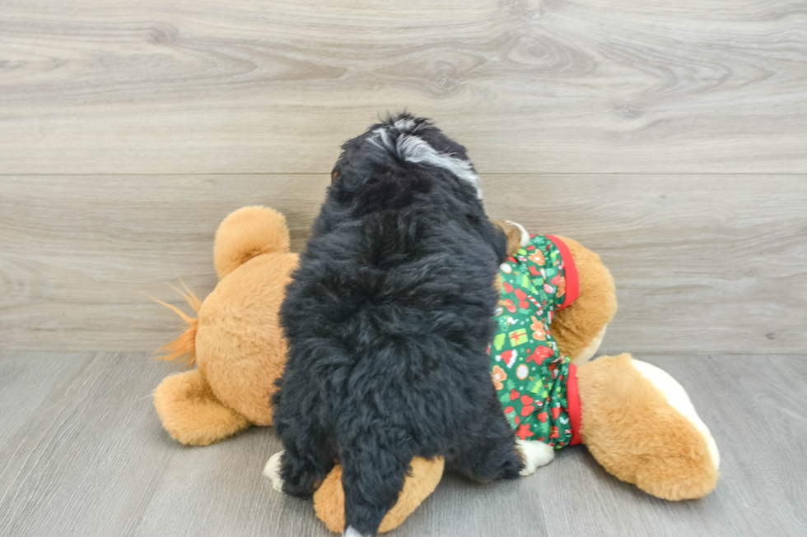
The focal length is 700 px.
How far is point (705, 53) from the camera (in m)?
0.59
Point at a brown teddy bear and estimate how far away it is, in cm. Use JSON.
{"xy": [549, 330], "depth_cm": 57.6}
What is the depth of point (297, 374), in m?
0.46
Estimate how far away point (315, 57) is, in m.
0.60
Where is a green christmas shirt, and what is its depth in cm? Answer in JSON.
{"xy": [533, 344], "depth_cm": 53.3}
